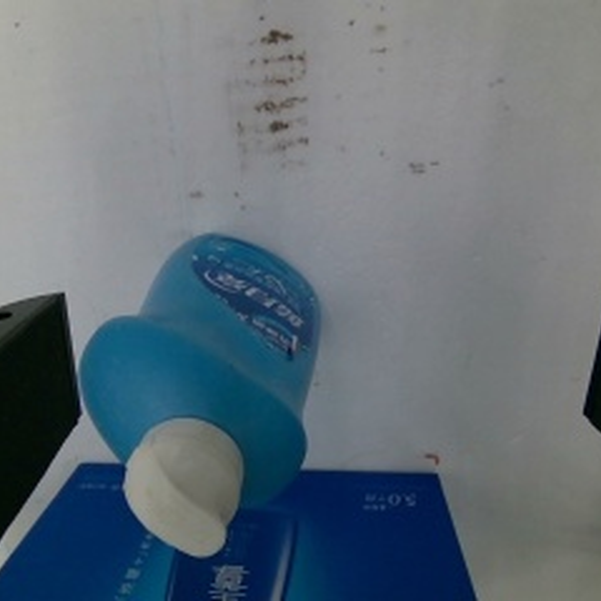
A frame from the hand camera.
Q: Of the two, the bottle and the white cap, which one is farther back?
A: The bottle
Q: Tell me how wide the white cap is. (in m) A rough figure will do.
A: Roughly 0.03 m
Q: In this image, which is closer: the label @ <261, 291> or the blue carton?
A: The label
